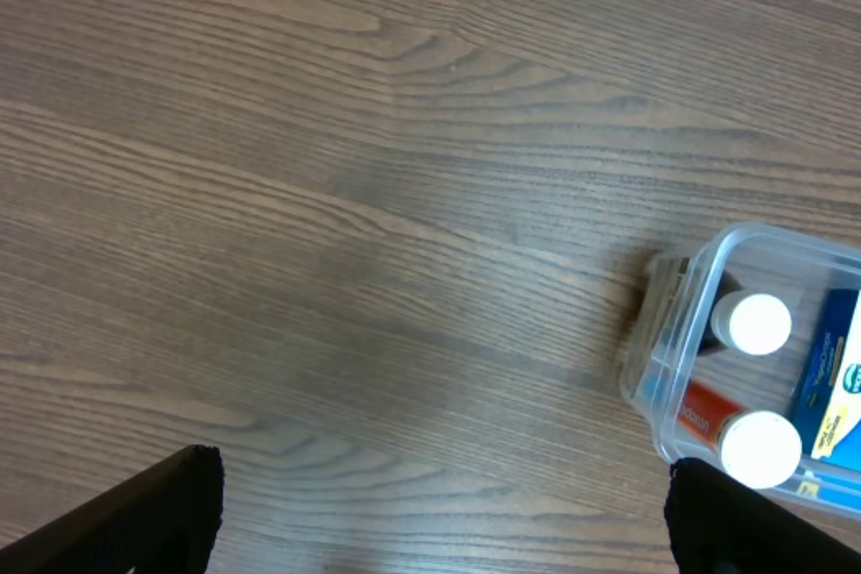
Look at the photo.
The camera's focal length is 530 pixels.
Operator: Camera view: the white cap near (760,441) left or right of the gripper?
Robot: right
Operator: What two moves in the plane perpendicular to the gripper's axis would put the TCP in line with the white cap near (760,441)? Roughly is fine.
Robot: right by 14 cm, down by 9 cm
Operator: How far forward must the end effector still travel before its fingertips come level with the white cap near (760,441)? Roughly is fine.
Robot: 11 cm
